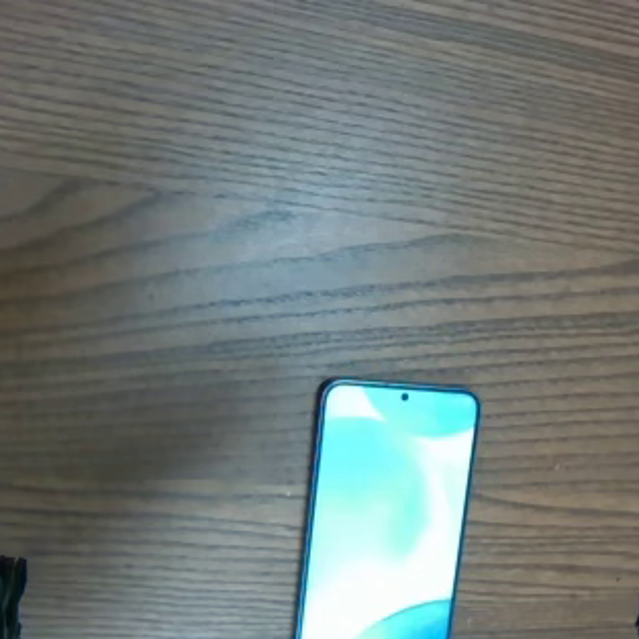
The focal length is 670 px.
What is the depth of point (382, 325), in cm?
29.8
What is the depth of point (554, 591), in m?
0.34
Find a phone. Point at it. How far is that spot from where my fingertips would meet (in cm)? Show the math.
Where the fingertips would meet: pixel (333, 604), depth ≈ 9.5 cm
Phone: pixel (395, 429), depth ≈ 29.7 cm
Ahead = object depth - fingertip depth = 29.7 - 9.5 = 20.2 cm
Right of the fingertips ≈ 2.5 cm
Down from the fingertips ≈ -0.7 cm
Distance = sqrt(ahead^2 + right^2 + down^2) = sqrt(20.2^2 + 2.5^2 + (-0.7)^2) = 20.4 cm
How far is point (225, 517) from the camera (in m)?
0.29
